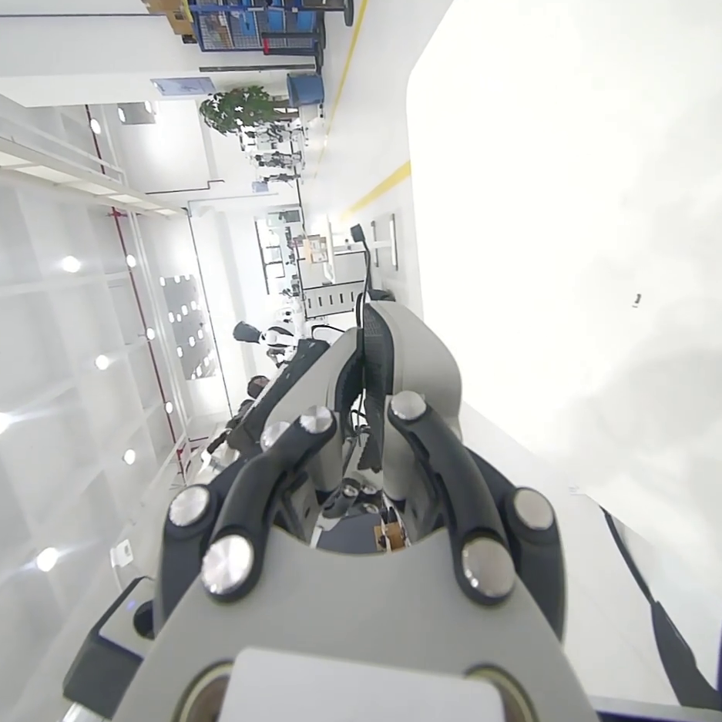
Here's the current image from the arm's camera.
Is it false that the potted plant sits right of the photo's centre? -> Yes.
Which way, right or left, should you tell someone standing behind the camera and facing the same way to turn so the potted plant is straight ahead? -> Left.
